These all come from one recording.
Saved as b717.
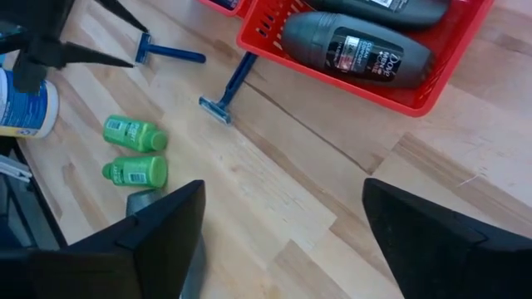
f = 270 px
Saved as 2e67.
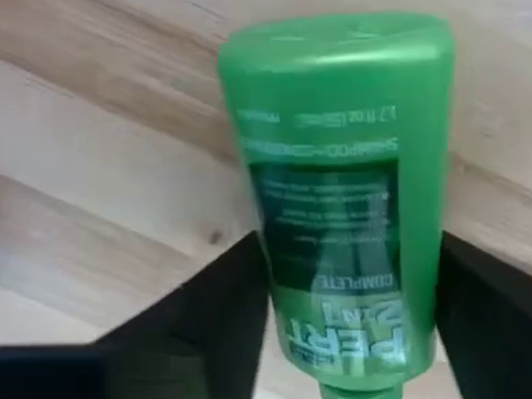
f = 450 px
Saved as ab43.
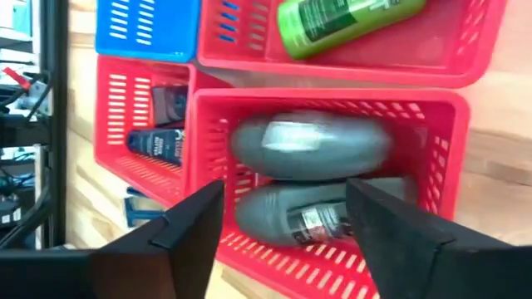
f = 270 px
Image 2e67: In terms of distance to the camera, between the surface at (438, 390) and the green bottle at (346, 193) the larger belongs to the surface at (438, 390).
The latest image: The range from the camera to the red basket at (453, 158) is 10 cm.
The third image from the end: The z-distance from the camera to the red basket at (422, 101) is 16 cm.
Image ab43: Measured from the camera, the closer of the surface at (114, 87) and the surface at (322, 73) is the surface at (322, 73).
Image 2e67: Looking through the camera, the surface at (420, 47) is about 7 cm away.
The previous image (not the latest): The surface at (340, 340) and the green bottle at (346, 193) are 3 cm apart.
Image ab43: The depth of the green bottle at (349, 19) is 15 cm.
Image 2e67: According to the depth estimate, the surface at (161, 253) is 12 cm from the camera.
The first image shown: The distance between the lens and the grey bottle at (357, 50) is 19 cm.
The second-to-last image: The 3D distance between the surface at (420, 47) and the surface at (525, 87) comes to 3 cm.
